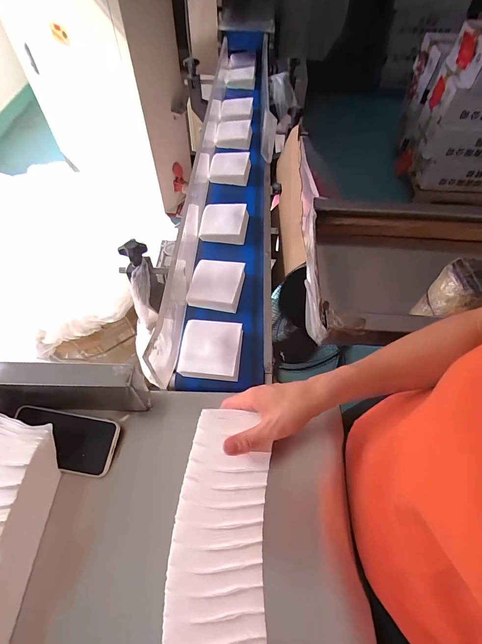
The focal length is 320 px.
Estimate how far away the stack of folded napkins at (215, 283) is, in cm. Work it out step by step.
Opposite edges: (191, 280), (242, 289)
Real size: about 9.6 cm
Apparent size = sqrt((242 - 191)^2 + (289 - 280)^2) = 52 px
Depth = focal length * real size / apparent size = 320 * 9.6 / 52 = 59.1 cm
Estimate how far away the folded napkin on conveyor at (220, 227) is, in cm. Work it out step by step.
Opposite edges: (200, 224), (247, 224)
Real size: about 10.3 cm
Apparent size = 247 - 200 = 47 px
Depth = focal length * real size / apparent size = 320 * 10.3 / 47 = 70.1 cm
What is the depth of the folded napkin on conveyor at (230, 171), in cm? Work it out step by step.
Opposite edges: (209, 168), (250, 168)
Real size: about 10.4 cm
Apparent size = 250 - 209 = 41 px
Depth = focal length * real size / apparent size = 320 * 10.4 / 41 = 81.2 cm
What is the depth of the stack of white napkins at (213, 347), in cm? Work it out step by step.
Opposite edges: (179, 351), (241, 351)
Real size: about 9.9 cm
Apparent size = 241 - 179 = 62 px
Depth = focal length * real size / apparent size = 320 * 9.9 / 62 = 51.1 cm
